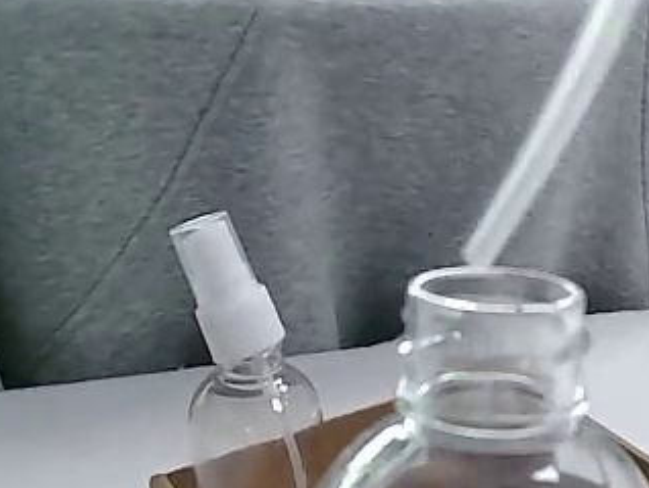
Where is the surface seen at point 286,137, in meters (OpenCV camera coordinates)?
(-0.019, -0.056, 0.506)

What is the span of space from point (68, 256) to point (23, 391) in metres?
0.08

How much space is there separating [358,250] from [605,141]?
0.16 metres

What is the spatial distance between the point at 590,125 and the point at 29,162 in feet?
1.01

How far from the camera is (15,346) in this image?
534 mm

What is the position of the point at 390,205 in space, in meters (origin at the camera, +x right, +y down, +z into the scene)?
(0.038, -0.022, 0.532)

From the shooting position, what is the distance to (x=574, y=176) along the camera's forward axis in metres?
0.55

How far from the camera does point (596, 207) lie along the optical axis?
1.842ft

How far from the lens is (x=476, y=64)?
509 millimetres

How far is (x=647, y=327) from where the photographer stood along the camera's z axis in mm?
573

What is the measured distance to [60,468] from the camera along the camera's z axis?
0.47 metres

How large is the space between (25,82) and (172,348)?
163mm

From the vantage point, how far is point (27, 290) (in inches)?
20.53

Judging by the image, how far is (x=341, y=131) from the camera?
0.51 m

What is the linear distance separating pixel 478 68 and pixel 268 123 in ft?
0.39

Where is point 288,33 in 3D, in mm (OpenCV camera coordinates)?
(-17, -106, 487)

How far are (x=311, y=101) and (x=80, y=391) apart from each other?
204 mm

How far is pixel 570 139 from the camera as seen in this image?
21.06 inches
